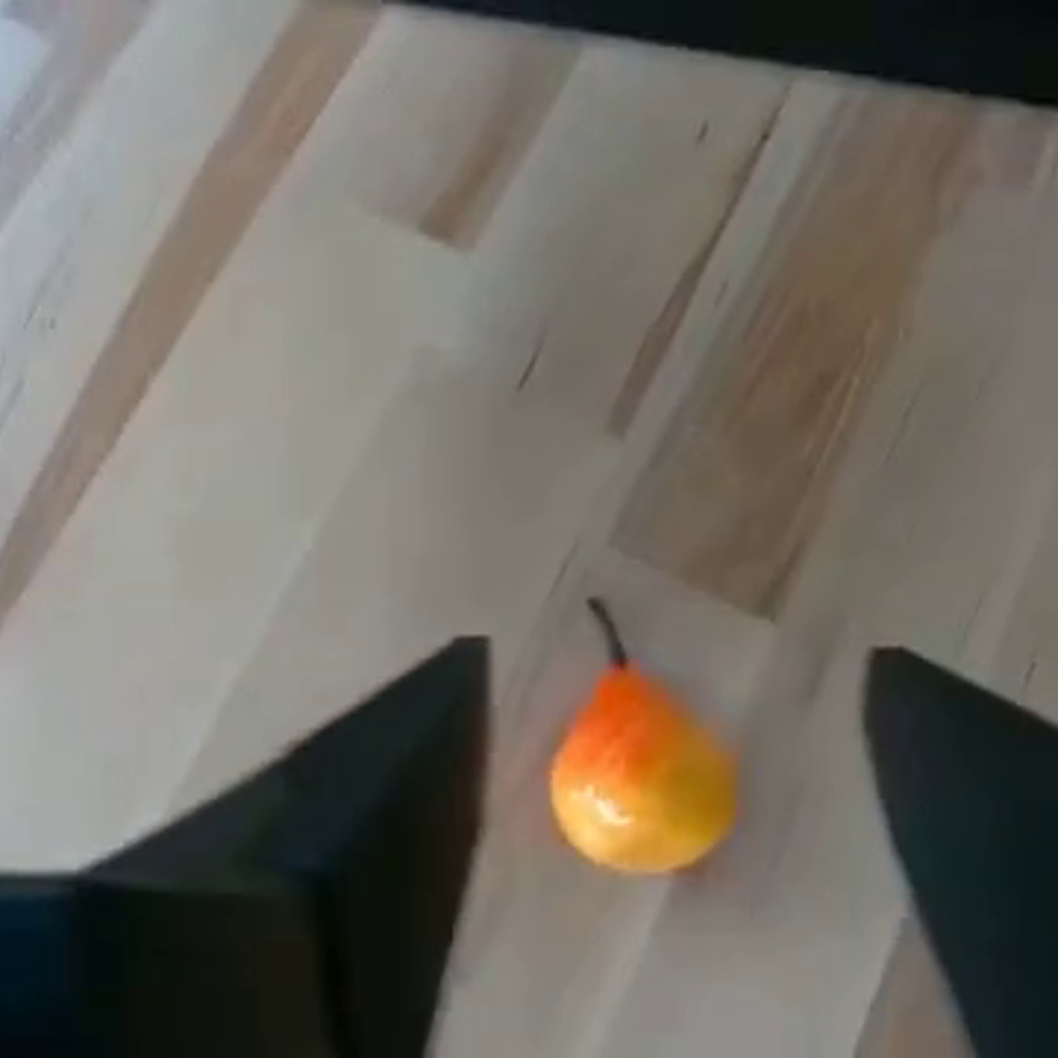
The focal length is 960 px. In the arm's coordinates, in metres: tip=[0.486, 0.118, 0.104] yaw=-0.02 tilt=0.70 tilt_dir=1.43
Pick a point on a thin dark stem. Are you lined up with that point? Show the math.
Thin dark stem: at (609, 633)
Going straight down, the gripper lands at: (628, 763)
Error right in the image ≈ -0.002 m
Error up in the image ≈ 0.026 m
Image right, in the arm's axes = (cos(yaw), sin(yaw)) = (cos(-0.02), sin(-0.02)) = (1.000, -0.020)
Image up, in the arm's axes = (-sin(yaw), cos(yaw)) = (0.020, 1.000)
Move = error right · image right + error up · image up = -0.002 · (1.000, -0.020) + 0.026 · (0.020, 1.000) = (-0.001, 0.026) m
Target = tip + move = (0.486, 0.118) + (-0.001, 0.026) = (0.485, 0.144) m
Distance to move = √((-0.001)² + 0.026²) = 0.026 m
Lined up (within 0.02 m)? 0.026 ≥ 0.02, so no
